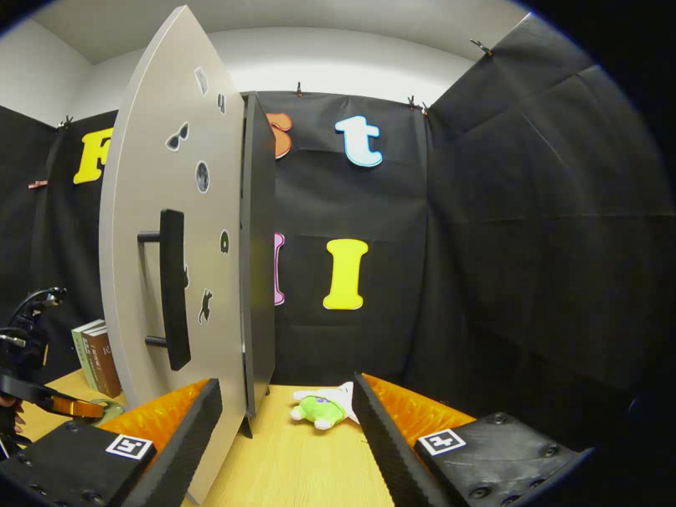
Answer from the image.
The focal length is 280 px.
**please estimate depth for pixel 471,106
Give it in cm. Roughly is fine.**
Pixel 471,106 lies at roughly 72 cm from the camera.

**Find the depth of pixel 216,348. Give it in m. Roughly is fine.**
Relative to the camera, pixel 216,348 sits at a depth of 0.32 m.

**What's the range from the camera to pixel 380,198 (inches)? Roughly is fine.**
Pixel 380,198 lies at roughly 40 in from the camera.

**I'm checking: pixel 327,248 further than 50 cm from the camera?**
Yes

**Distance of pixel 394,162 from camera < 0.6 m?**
No

